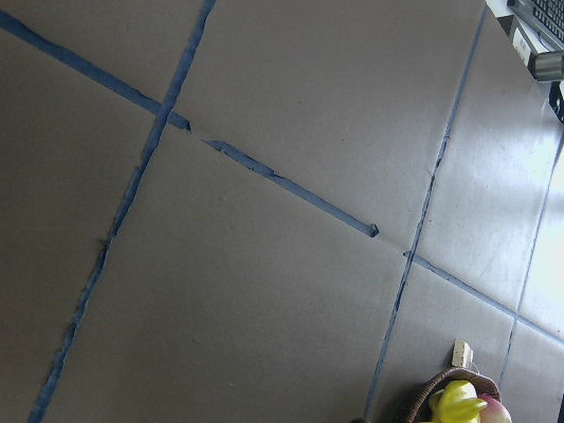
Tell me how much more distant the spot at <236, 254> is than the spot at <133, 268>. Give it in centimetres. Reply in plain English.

Approximately 6.6 cm.

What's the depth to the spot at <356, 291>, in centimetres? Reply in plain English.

It's roughly 57.6 cm from the lens.

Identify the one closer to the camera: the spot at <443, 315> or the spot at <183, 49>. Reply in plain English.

The spot at <183, 49> is in front.

